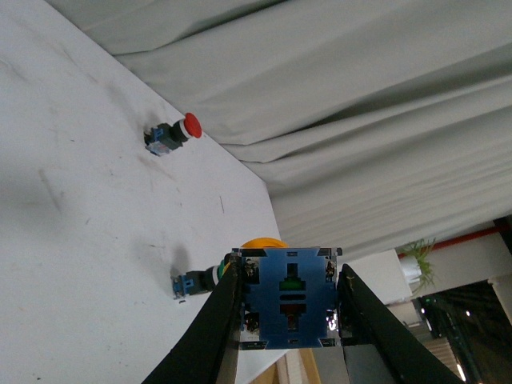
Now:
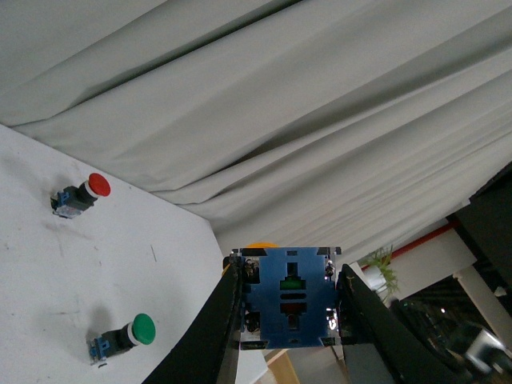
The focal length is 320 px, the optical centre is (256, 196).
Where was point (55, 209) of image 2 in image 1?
[148, 144]
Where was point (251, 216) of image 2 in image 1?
[308, 184]
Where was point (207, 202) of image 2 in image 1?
[271, 163]
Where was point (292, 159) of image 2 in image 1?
[369, 130]
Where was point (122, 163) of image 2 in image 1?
[205, 109]
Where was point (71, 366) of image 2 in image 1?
[159, 296]
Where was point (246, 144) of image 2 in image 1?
[329, 106]
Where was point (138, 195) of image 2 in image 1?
[211, 145]
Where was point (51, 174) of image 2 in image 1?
[144, 109]
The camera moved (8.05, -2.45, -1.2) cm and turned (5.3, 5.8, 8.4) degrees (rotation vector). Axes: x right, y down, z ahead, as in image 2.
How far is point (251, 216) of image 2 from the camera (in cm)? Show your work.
Match in image 1: (308, 184)
Lens distortion: small
With the camera's turn undone = (308, 184) rotated by (-5.3, -5.8, -8.4) degrees = (275, 208)
Disparity in x = 275 − 251 = 24 px
Pixels from centre = 275 − 256 = 19 px
Depth = (focal length × move right − pixels from centre × move ahead) / disparity = (320 × 8.05 − 19 × (-1.2)) / 24 = (2576 − (-22.8)) / 24 = 2598.8 / 24 = 108.3 cm
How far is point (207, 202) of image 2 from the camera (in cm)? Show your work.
Match in image 1: (271, 163)
Lens distortion: small
With the camera's turn undone = (271, 163) rotated by (-5.3, -5.8, -8.4) degrees = (236, 193)
Disparity in x = 236 − 207 = 29 px
Pixels from centre = 236 − 256 = -20 px
Depth = (focal length × move right − pixels from centre × move ahead) / disparity = (320 × 8.05 − (-20) × (-1.2)) / 29 = (2576 − 24) / 29 = 2552 / 29 = 88.0 cm
